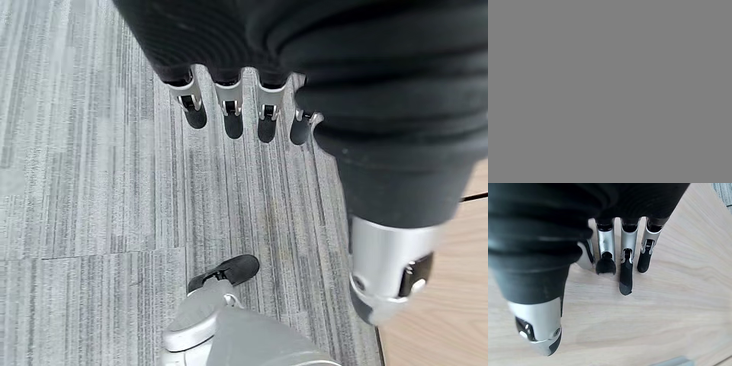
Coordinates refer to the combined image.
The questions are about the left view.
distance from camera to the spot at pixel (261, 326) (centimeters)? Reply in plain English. The distance from the camera to the spot at pixel (261, 326) is 20.6 cm.
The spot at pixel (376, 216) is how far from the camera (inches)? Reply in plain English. Along the camera's viewing axis, the spot at pixel (376, 216) is 2.8 in out.
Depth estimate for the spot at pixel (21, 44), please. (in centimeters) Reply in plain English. The spot at pixel (21, 44) has a depth from the camera of 65.0 cm.
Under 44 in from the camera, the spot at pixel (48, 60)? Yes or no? Yes.
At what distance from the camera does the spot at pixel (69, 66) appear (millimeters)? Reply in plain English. Relative to the camera, the spot at pixel (69, 66) sits at a depth of 666 mm.
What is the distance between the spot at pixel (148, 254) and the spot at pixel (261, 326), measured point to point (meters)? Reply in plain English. The distance separating the spot at pixel (148, 254) and the spot at pixel (261, 326) is roughly 0.472 m.
